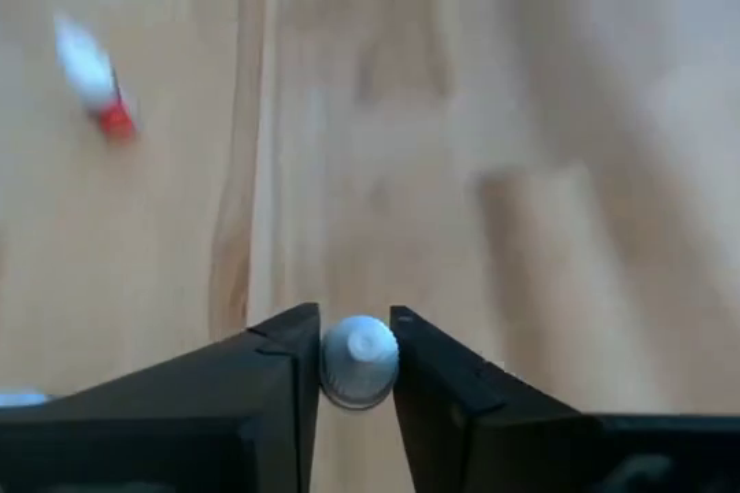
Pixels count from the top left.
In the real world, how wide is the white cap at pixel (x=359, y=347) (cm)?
1.4 cm
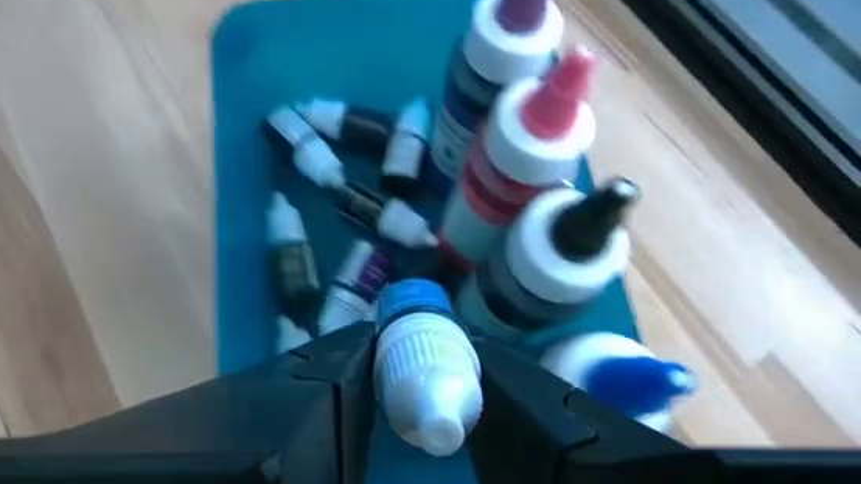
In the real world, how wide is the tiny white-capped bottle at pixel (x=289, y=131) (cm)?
1.7 cm
